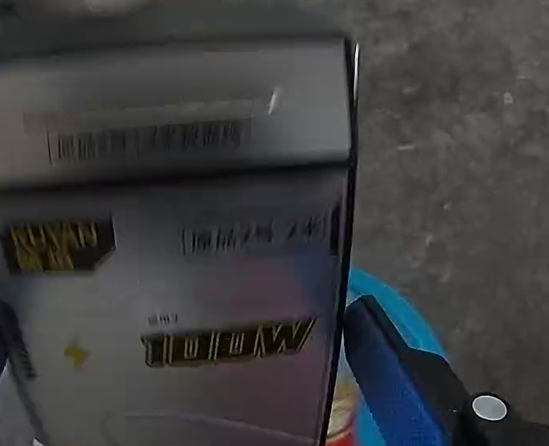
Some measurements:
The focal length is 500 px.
Question: please estimate depth for the spot at pixel <159, 249>
Report lengths in cm. Format: JSON
Answer: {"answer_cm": 9}

Question: How far does the camera sit from the spot at pixel <537, 81>? Report lengths in cm. Format: JSON
Answer: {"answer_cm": 61}

Question: Report the point-to-point distance between the spot at pixel <59, 182> and the spot at pixel <159, 249>. Report lengths in cm. Format: JSON
Answer: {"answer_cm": 2}

Question: What is the Euclidean distance between the spot at pixel <302, 213> and the spot at pixel <182, 255>? Report lengths in cm. Format: JSON
Answer: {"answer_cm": 2}

Question: How long would a straight line from the spot at pixel <232, 79> to the spot at pixel <177, 286> be? Report lengths in cm. Format: JSON
Answer: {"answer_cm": 4}

Question: Tell me how far into the scene the spot at pixel <232, 79> sits, measured from the camera. Report lengths in cm. Format: JSON
Answer: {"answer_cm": 8}

